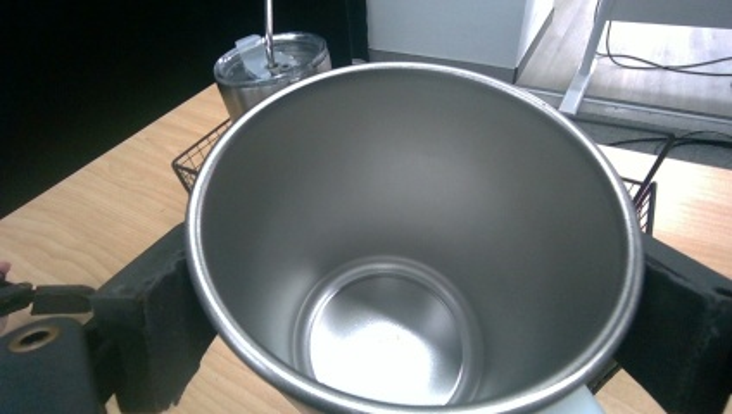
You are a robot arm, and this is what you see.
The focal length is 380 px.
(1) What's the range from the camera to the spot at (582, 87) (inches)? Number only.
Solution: 62
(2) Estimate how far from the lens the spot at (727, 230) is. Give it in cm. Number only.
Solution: 32
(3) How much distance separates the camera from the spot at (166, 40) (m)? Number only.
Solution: 1.05
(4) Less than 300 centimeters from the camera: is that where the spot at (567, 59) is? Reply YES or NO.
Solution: YES
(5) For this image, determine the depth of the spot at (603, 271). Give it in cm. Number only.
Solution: 7
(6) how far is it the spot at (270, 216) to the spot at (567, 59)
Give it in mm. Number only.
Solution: 2146
